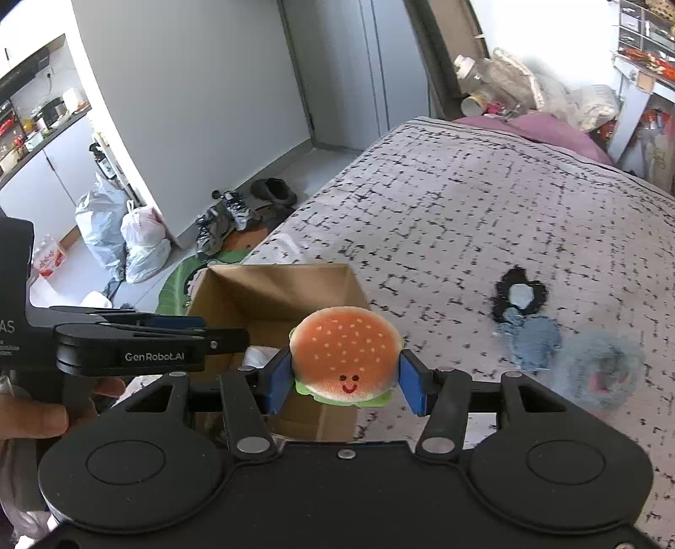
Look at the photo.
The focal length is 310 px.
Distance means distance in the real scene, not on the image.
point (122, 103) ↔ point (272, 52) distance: 760 millimetres
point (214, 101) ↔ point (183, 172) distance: 340 millimetres
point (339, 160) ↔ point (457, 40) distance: 933 millimetres
